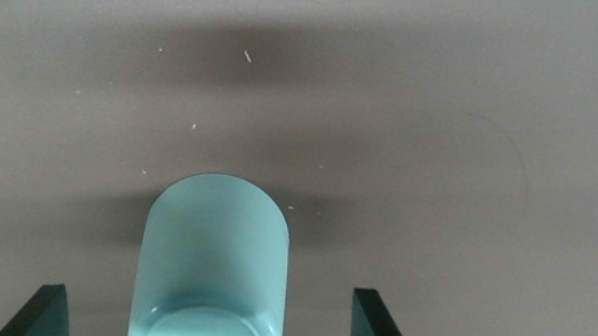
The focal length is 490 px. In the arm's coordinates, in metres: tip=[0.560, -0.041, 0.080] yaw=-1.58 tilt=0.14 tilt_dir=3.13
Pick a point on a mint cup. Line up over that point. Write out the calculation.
Mint cup: at (211, 279)
Spot straight below the gripper: (214, 298)
Gap right in the image: about -0.002 m
Gap up in the image: about 0.002 m
Image right, in the arm's axes = (cos(yaw), sin(yaw)) = (cos(-1.58), sin(-1.58)) = (-0.009, -1.000)
Image up, in the arm's axes = (-sin(yaw), cos(yaw)) = (1.000, -0.009)
Move = gap right * image right + gap up * image up = -0.002 * (-0.009, -1.000) + 0.002 * (1.000, -0.009) = (0.002, 0.002) m
Goal = tip + move = (0.560, -0.041) + (0.002, 0.002) = (0.562, -0.039) m
Distance to move = sqrt(0.002^2 + 0.002^2) = 0.003 m
Lined up to begin with (within 0.02 m)? 0.003 < 0.02, so yes
